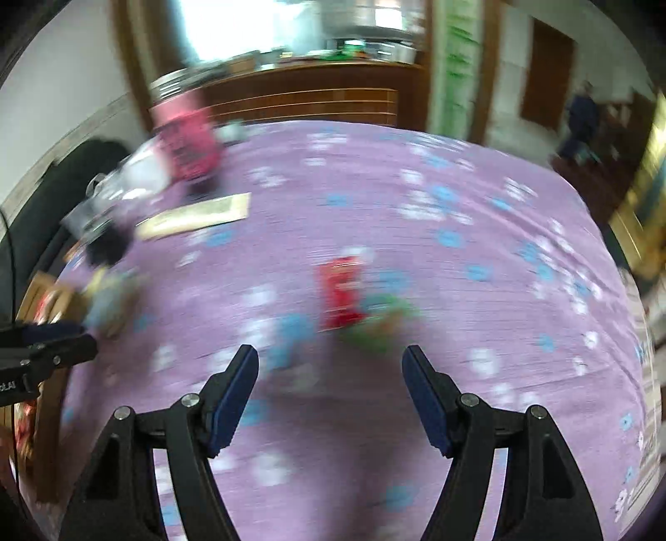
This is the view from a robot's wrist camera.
what is distance of the red snack packet at pixel 344,291 to the camera
(in meters) Format: JSON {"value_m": 0.191}
depth from camera for the green packet at pixel 379,321
(in meters) Format: JSON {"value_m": 0.190}
How far back from the lens is the surface at 524,336 (meters)? Format: JSON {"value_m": 0.167}
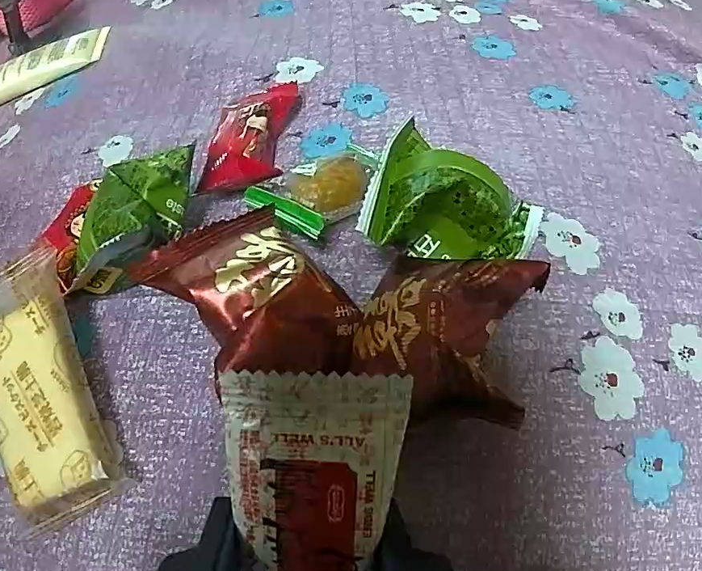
what is distance of the surface at 184,468 to the camera
(in meters) Format: JSON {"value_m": 0.127}
depth from camera for the surface at 317,536
(in meters) Format: JSON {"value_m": 0.088}
How far back from the lens is the surface at 196,423 (meters)? Format: JSON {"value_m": 0.134}
